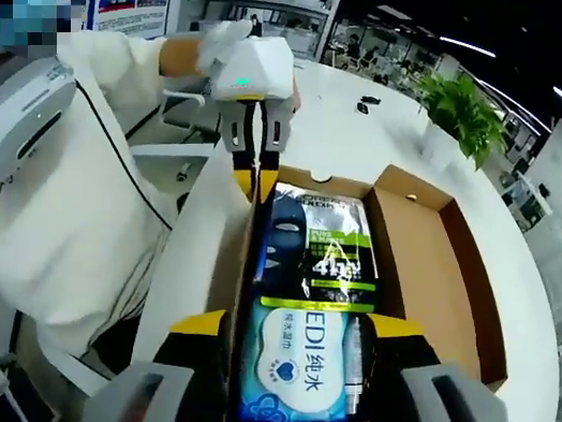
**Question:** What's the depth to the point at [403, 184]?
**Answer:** 0.290 m

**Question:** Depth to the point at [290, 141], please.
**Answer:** 0.504 m

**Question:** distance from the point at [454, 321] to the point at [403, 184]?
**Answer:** 0.202 m

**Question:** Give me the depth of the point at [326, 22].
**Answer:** 1.525 m

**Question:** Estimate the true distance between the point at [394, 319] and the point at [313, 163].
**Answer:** 0.404 m

